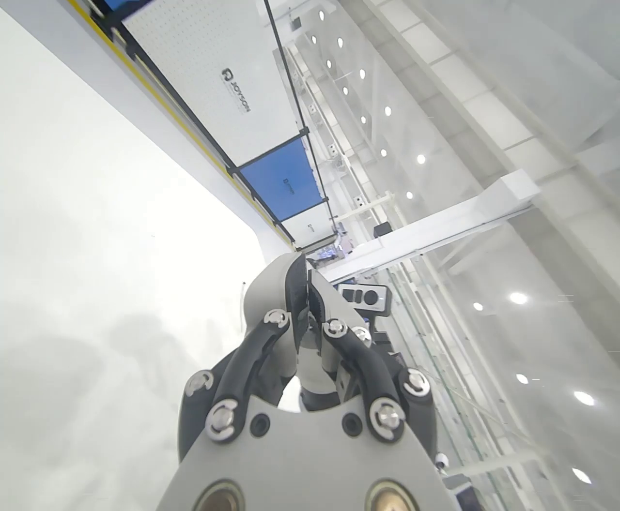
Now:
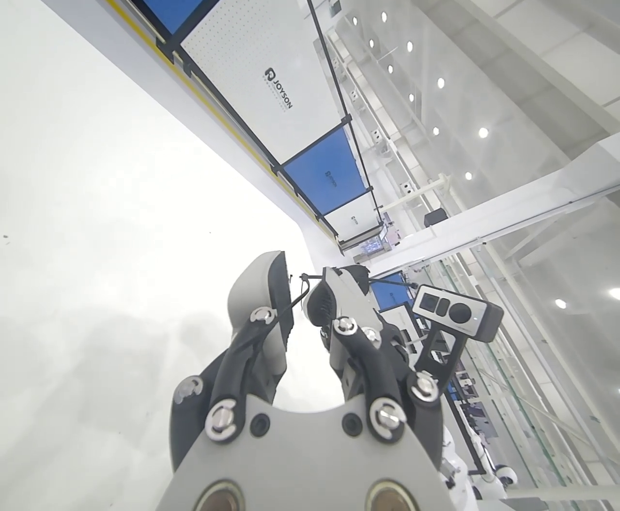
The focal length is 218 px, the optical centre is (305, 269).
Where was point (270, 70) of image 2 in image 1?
[227, 71]
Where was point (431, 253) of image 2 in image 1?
[379, 261]
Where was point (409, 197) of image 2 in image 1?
[361, 209]
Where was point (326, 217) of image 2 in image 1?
[283, 223]
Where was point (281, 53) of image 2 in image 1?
[239, 56]
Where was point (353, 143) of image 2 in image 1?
[311, 154]
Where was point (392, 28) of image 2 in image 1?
[347, 54]
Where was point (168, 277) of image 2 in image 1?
[99, 280]
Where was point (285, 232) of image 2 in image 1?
[238, 236]
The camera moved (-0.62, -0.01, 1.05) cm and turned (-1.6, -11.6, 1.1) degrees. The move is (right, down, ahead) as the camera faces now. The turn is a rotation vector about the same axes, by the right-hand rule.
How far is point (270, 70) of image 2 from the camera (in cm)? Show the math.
Same point in image 1: (227, 71)
Lens distortion: small
With the camera's turn undone = (227, 71) rotated by (1.6, 11.6, -1.1) degrees = (269, 71)
Shift in x = 269 − 270 = -1 px, too small to triangulate
Estimated depth ≈ 167.3 cm
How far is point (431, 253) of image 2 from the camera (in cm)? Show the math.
Same point in image 1: (379, 261)
Lens distortion: small
With the camera's turn undone = (379, 261) rotated by (1.6, 11.6, -1.1) degrees = (433, 252)
Shift in x = 433 − 431 = 2 px, too small to triangulate
Estimated depth ≈ 376.1 cm
